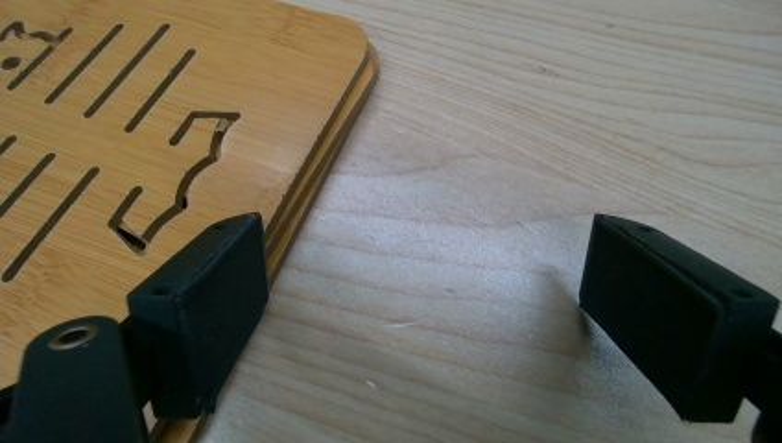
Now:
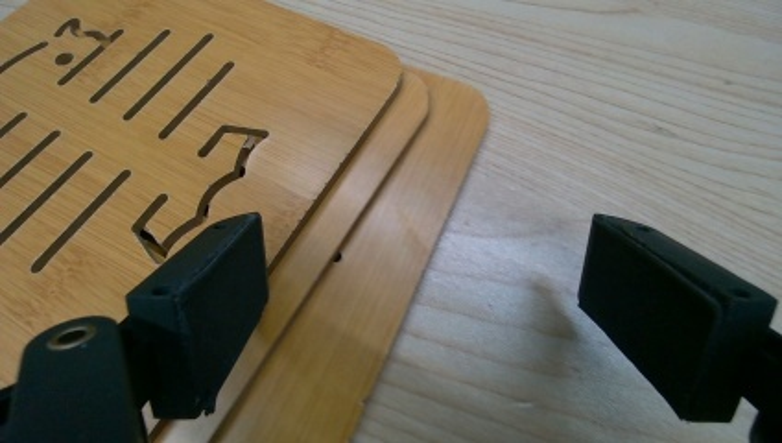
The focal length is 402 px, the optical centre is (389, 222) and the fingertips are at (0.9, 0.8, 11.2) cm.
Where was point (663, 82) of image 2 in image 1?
[549, 27]
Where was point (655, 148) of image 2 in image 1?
[538, 87]
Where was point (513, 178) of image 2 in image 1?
[401, 121]
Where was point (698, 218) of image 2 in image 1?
[574, 148]
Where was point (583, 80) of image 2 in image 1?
[474, 29]
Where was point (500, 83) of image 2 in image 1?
[395, 37]
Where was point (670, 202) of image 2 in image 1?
[549, 134]
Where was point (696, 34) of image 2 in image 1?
out of view
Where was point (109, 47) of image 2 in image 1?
[59, 46]
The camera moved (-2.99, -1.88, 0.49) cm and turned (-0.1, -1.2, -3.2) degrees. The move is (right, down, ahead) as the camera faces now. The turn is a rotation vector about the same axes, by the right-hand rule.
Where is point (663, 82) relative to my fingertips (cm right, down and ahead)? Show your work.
In image 1: (549, 27)
Lens distortion: small
Corrected for the turn = (549, 27) rotated by (0.1, 1.2, 3.2) degrees = (570, 34)
Shift in x = 570 - 663 = -93 px
Pixels from centre = 570 - 389 = 181 px
Depth = (focal length · move right - pixels from centre · move ahead) / shift = (402 · (-2.99) - 181 · 0.49) / (-93) = (-1201.98 - 88.69) / (-93) = -1290.67 / (-93) = 13.9 cm
Right of the camera = (x - centre x) · depth / focal length = (663 - 389) · 13.9 / 402 = 9.5 cm
Down from the camera = (y - centre y) · depth / focal length = (82 - 222) · 13.9 / 402 = -4.8 cm
Offset = (right, down, depth) - fingertips = (9.5, -4.8, 13.9) - (0.9, 0.8, 11.2) = (8.6, -5.6, 2.7) cm
Would closing now pinch that exact spot? no
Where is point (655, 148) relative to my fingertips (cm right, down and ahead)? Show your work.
In image 1: (538, 87)
Lens distortion: small
Corrected for the turn = (538, 87) rotated by (0.1, 1.2, 3.2) degrees = (555, 94)
Shift in x = 555 - 655 = -100 px
Pixels from centre = 555 - 389 = 166 px
Depth = (focal length · move right - pixels from centre · move ahead) / shift = (402 · (-2.99) - 166 · 0.49) / (-100) = (-1201.98 - 81.34) / (-100) = -1283.32 / (-100) = 12.8 cm
Right of the camera = (x - centre x) · depth / focal length = (655 - 389) · 12.8 / 402 = 8.5 cm
Down from the camera = (y - centre y) · depth / focal length = (148 - 222) · 12.8 / 402 = -2.4 cm
Offset = (right, down, depth) - fingertips = (8.5, -2.4, 12.8) - (0.9, 0.8, 11.2) = (7.6, -3.2, 1.6) cm
Would closing now pinch that exact spot? no
